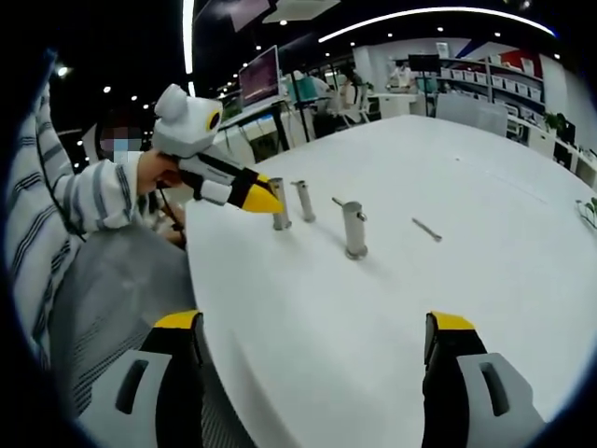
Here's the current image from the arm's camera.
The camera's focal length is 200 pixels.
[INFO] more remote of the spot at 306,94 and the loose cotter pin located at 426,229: the spot at 306,94
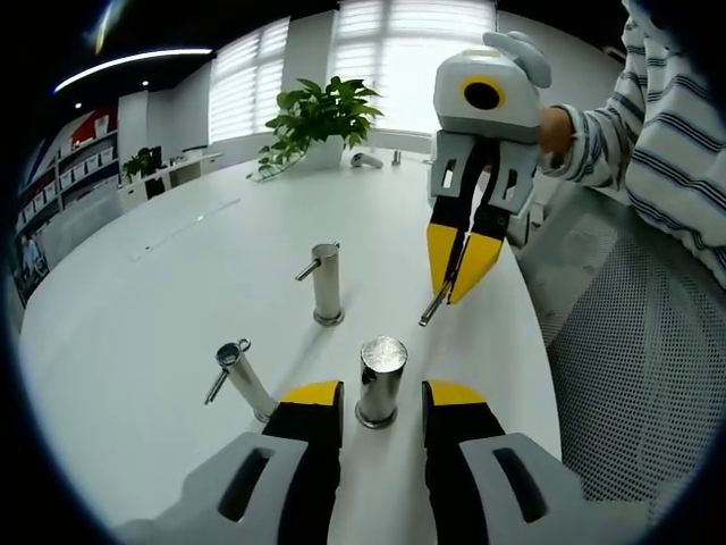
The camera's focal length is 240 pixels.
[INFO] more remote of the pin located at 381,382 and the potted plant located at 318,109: the potted plant
